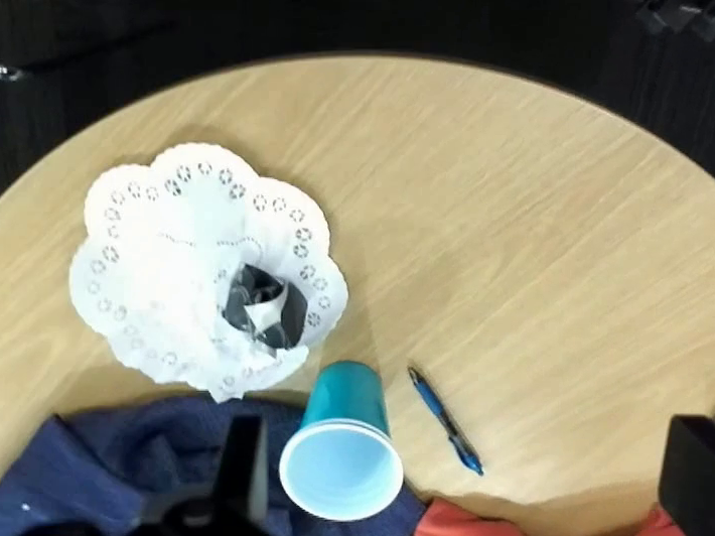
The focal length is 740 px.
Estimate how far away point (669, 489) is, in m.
0.158
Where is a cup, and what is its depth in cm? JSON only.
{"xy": [341, 463], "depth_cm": 63.6}
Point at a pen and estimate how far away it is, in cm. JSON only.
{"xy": [462, 445], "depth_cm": 70.3}
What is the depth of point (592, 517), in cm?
74.6
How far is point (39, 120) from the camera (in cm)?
127.7
